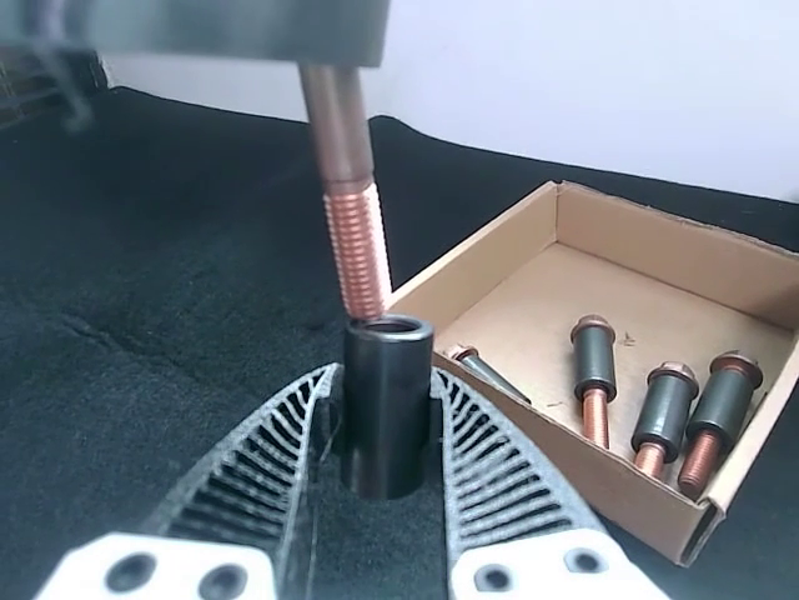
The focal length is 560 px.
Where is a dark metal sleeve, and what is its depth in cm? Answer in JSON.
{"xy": [387, 349], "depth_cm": 11.5}
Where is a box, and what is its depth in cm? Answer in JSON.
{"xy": [687, 290], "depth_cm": 31.5}
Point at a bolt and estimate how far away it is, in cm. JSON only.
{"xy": [592, 334], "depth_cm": 27.6}
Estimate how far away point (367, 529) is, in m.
0.23
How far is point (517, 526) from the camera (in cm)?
8.5
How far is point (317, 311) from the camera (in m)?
0.33
